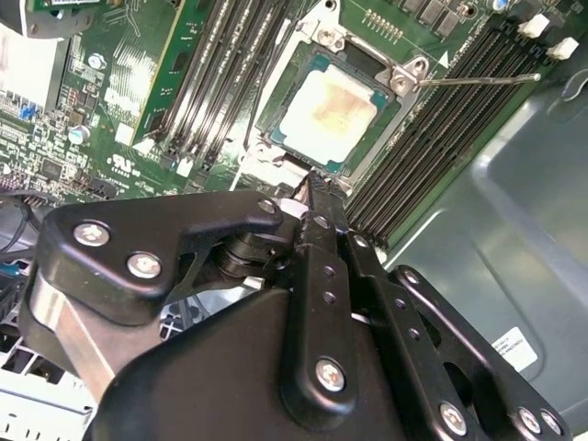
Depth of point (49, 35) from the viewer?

13.6 centimetres.

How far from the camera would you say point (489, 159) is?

21.2 centimetres.

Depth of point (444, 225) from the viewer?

22.1 centimetres.

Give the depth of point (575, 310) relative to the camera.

13.4 centimetres.

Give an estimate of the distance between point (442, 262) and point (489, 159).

6.7 centimetres.

